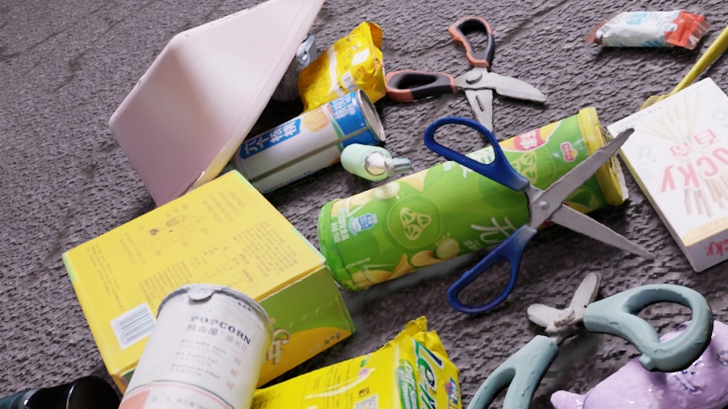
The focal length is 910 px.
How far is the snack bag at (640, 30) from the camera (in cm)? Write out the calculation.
Edge pixels: (596, 26), (708, 30)
Physical span across the line of sight ≈ 9.6 cm
Span in the image = sqrt((708 - 596)^2 + (30 - 26)^2) = 112 px
Distance = focal length * physical span / span in the image = 910 * 9.6 / 112 = 78.0 cm
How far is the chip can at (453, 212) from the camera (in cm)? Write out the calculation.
Edge pixels: (316, 235), (616, 134)
Physical span across the line of sight ≈ 22.7 cm
Span in the image = sqrt((616 - 316)^2 + (235 - 134)^2) = 317 px
Distance = focal length * physical span / span in the image = 910 * 22.7 / 317 = 65.2 cm
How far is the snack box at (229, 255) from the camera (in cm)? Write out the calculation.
Edge pixels: (103, 362), (322, 254)
Physical span across the line of sight ≈ 18.4 cm
Span in the image = sqrt((322 - 103)^2 + (362 - 254)^2) = 244 px
Distance = focal length * physical span / span in the image = 910 * 18.4 / 244 = 68.6 cm
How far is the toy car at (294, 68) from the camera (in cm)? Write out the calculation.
Edge pixels: (314, 37), (280, 102)
Physical span across the line of sight ≈ 8.0 cm
Span in the image = sqrt((314 - 280)^2 + (102 - 37)^2) = 73 px
Distance = focal length * physical span / span in the image = 910 * 8.0 / 73 = 99.7 cm
